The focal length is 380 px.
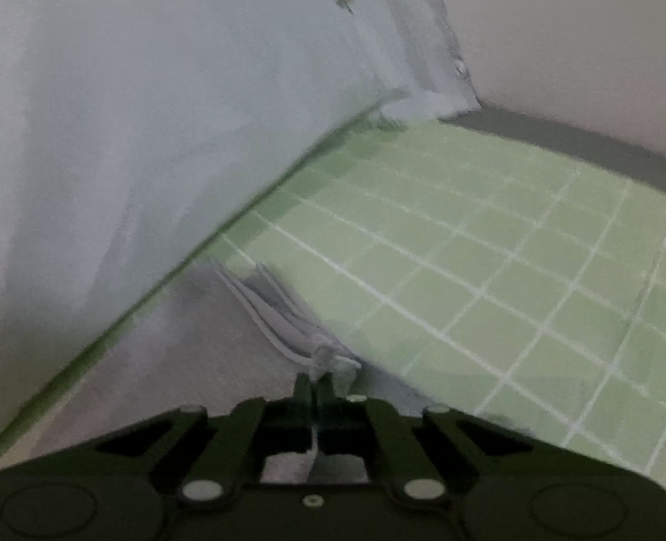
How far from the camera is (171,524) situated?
4.3 centimetres

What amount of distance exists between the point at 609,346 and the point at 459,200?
6.07 inches

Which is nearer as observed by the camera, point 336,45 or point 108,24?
point 108,24

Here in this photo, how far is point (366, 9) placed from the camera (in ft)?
1.00

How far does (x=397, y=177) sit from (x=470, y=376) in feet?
0.62

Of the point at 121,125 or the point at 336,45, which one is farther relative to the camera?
the point at 336,45

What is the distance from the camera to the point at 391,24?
326 mm

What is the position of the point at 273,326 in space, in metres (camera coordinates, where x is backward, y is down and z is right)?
(-0.241, 0.036, -0.039)

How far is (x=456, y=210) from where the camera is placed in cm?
26.5

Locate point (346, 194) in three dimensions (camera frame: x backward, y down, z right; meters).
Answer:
(-0.319, -0.065, 0.012)

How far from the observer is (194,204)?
11.05 inches

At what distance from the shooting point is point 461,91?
38.3 centimetres

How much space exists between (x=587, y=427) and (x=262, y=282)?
227 millimetres

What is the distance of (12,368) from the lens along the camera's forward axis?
0.23 metres

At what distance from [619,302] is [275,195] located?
11.66 inches

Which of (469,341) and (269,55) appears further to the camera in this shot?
(269,55)

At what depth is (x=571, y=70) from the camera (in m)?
0.27

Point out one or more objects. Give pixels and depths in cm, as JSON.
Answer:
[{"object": "pale carrot-print cloth", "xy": [130, 113], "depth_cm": 20.8}, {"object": "green grid mat", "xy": [486, 266], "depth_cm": 22.2}, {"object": "grey ribbed hem", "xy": [288, 326], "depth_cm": 23.6}]
